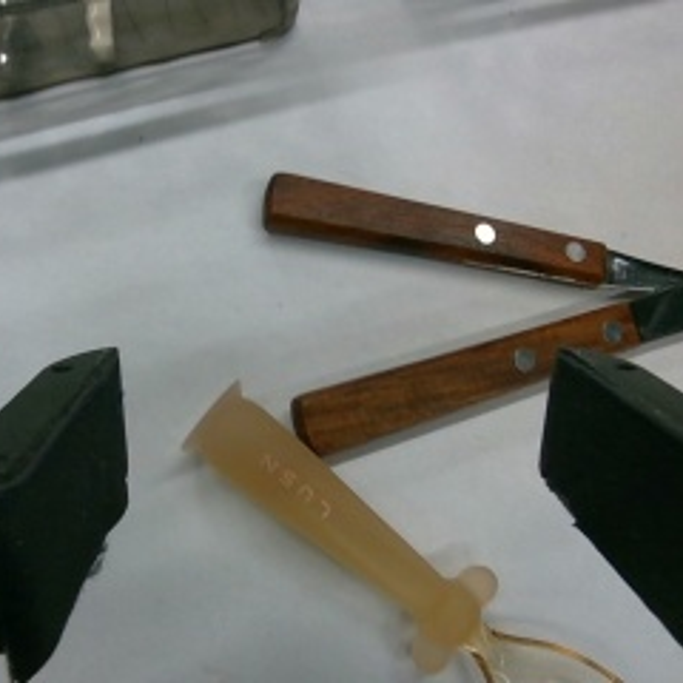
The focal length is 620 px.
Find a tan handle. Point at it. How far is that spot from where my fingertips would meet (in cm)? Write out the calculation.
Where the fingertips would meet: pixel (339, 383), depth ≈ 11.4 cm
Tan handle: pixel (320, 209), depth ≈ 16.8 cm
Forward = object depth - fingertip depth = 16.8 - 11.4 = 5.4 cm
Right of the fingertips ≈ -0.1 cm
Down from the fingertips ≈ -4.4 cm
Distance = √(forward² + right² + down²) = √(5.4² + (-0.1)² + (-4.4)²) = 7.0 cm
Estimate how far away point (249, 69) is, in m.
0.191
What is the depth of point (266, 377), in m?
0.161
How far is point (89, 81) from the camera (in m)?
0.181
